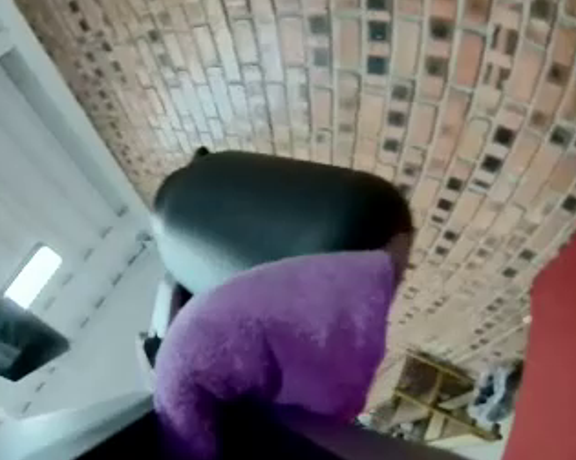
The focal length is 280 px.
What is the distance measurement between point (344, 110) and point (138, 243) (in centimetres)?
220.5

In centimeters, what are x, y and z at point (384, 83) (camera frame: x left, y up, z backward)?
(-22.9, 32.2, -60.3)

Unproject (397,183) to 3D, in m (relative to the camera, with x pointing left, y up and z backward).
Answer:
(-0.312, 0.130, -0.803)

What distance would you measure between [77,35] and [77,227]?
1435 millimetres

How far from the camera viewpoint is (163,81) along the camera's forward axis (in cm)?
80.0

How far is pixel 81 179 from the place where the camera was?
157.5 cm

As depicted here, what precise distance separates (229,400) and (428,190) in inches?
32.26

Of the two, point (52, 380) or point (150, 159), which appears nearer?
point (150, 159)

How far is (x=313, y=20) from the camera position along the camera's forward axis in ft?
1.781

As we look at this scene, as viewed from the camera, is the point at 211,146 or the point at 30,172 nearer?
the point at 211,146

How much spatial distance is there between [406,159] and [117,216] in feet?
6.991

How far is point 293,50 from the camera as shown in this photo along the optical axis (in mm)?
612

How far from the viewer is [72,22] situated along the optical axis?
2.163 ft

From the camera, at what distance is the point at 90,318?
1929mm

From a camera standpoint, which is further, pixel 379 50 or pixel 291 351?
pixel 379 50

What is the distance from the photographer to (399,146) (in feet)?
2.341

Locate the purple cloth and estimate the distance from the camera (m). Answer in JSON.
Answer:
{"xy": [277, 338], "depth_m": 0.090}

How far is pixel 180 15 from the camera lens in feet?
1.964
